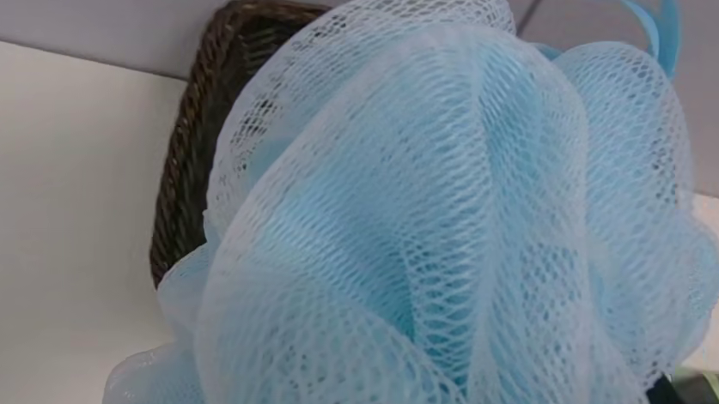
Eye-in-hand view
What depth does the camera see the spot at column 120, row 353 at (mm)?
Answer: 353mm
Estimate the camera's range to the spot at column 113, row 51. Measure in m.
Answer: 0.427m
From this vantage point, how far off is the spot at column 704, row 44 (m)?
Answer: 0.337m
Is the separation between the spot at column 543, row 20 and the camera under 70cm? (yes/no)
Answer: yes
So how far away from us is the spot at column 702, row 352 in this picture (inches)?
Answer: 16.2in
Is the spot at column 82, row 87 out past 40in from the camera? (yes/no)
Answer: no
